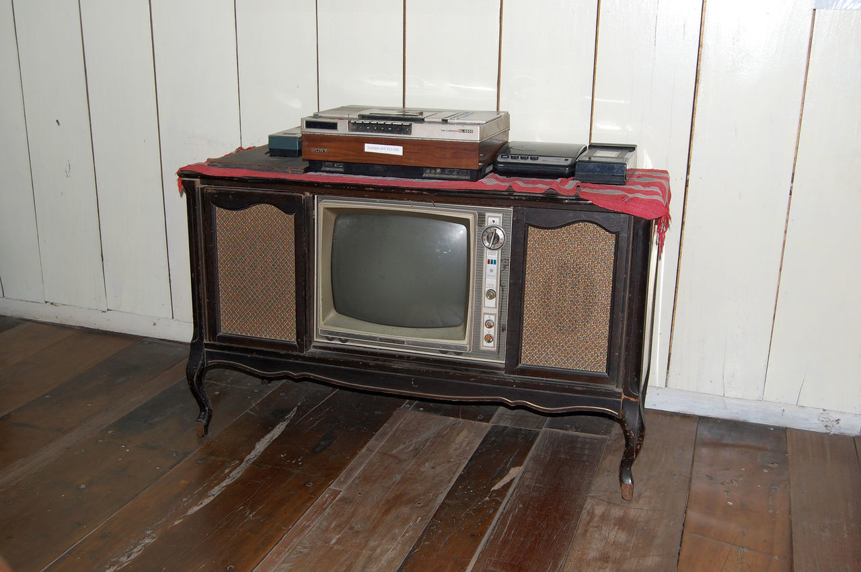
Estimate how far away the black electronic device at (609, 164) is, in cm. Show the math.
Opposite edges: (575, 164), (635, 164)
True size ≈ 13.7 cm
Size in the image = 635 - 575 = 60 px
Focal length ≈ 780 px
Depth = focal length × true size / size in the image = 780 × 13.7 / 60 = 178.1 cm
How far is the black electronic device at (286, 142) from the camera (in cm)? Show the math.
Opposite edges: (268, 142), (301, 142)
True size ≈ 8.9 cm
Size in the image = 301 - 268 = 33 px
Depth = focal length × true size / size in the image = 780 × 8.9 / 33 = 210.4 cm
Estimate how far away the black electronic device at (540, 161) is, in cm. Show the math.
Opposite edges: (495, 158), (576, 161)
True size ≈ 19.1 cm
Size in the image = √((576 - 495)² + (161 - 158)²) = 81 px
Depth = focal length × true size / size in the image = 780 × 19.1 / 81 = 183.9 cm
